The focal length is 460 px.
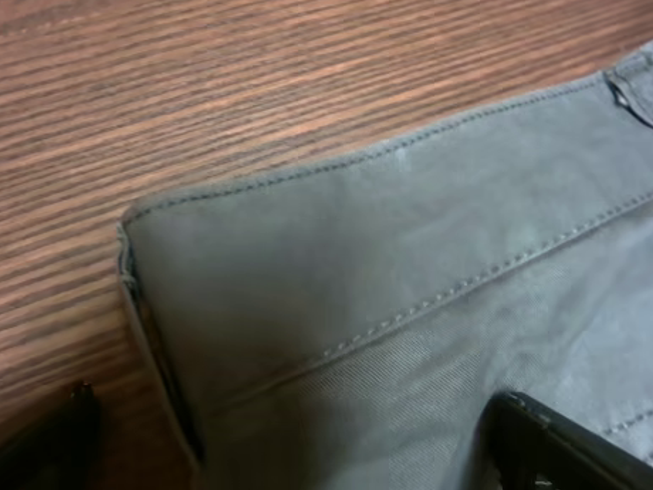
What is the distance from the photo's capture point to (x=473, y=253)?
0.349ft

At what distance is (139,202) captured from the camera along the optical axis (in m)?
0.11

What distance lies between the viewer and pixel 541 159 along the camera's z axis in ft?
0.40

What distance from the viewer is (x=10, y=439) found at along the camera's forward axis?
0.07m

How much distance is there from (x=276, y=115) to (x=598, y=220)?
8.4 centimetres

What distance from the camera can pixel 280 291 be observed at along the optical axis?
0.10 metres

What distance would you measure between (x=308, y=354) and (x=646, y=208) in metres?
0.10

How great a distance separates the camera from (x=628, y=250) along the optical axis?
114mm

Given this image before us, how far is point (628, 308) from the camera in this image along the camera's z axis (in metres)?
0.11

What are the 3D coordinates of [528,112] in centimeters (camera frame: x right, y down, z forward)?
(5.4, -3.6, 12.7)

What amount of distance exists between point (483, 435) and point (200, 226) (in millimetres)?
75

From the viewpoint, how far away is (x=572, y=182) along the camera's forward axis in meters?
0.12

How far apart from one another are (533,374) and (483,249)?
0.03 metres

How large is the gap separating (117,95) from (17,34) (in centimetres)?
3.1

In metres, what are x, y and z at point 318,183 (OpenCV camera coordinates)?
(-0.002, -0.014, 0.108)

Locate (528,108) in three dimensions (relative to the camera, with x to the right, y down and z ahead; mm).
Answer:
(54, -37, 128)

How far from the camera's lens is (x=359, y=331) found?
9.8 cm

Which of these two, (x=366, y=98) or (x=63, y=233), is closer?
(x=63, y=233)

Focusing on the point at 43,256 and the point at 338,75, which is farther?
the point at 338,75

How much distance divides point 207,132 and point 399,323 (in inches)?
2.63
